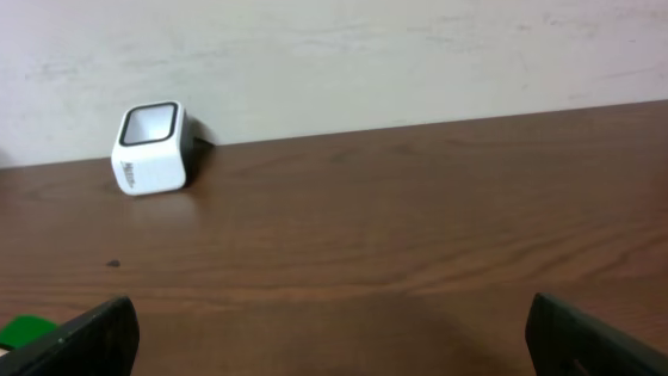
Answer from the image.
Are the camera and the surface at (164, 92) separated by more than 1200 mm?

Nope.

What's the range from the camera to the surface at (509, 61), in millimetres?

552 mm.

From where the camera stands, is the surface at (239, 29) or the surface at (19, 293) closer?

The surface at (19, 293).

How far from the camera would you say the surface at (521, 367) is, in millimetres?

254 mm.

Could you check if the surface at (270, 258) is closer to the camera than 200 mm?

Nope.

